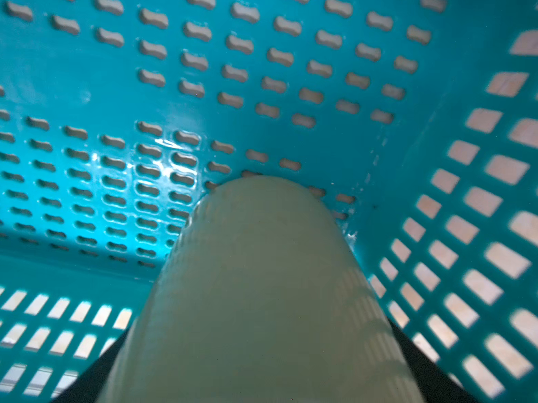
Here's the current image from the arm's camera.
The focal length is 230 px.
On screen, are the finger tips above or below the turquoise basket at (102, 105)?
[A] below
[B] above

A

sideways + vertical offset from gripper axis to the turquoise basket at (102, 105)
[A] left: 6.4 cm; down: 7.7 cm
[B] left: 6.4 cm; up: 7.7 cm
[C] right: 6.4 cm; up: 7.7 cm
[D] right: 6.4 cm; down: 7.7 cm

B

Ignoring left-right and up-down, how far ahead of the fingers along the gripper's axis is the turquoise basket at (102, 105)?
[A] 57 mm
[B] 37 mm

B

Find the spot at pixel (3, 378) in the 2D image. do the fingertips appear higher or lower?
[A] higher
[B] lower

A

